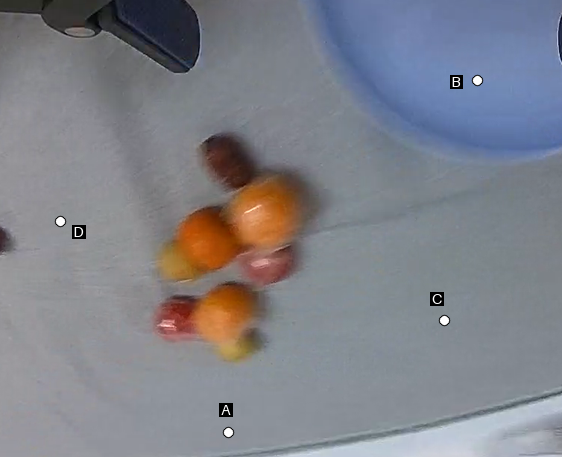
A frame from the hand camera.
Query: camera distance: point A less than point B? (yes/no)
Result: no
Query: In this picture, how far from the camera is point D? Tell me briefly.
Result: Close to 37.2 centimetres.
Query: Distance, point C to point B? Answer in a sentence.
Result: It comes to 18.1 centimetres.
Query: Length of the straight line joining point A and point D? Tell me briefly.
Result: ~23.9 centimetres
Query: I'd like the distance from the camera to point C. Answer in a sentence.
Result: The camera is 38.3 centimetres from point C.
